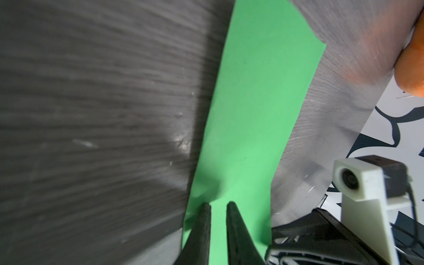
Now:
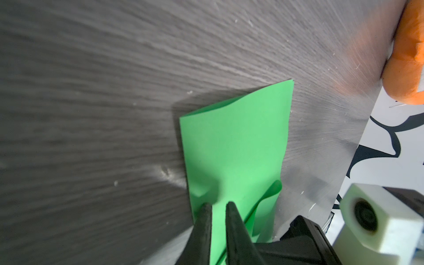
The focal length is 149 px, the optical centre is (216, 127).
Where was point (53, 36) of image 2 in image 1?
[136, 29]
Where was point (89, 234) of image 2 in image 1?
[145, 205]
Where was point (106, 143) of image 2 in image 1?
[165, 128]
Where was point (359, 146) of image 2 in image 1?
[360, 134]
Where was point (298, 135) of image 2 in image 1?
[313, 124]
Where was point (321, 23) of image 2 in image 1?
[354, 11]
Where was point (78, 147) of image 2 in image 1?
[144, 131]
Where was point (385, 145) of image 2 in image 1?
[385, 135]
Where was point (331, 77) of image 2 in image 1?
[351, 67]
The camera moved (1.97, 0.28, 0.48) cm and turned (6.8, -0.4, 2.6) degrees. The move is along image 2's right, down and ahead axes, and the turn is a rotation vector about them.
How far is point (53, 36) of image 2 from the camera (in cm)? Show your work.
Same point in image 1: (136, 29)
Lens distortion: small, but non-square pixels can throw off triangulation
Estimated depth ≈ 3.9 cm
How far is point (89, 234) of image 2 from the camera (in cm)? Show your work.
Same point in image 1: (145, 205)
Lens distortion: small, but non-square pixels can throw off triangulation
Estimated depth ≈ 5.8 cm
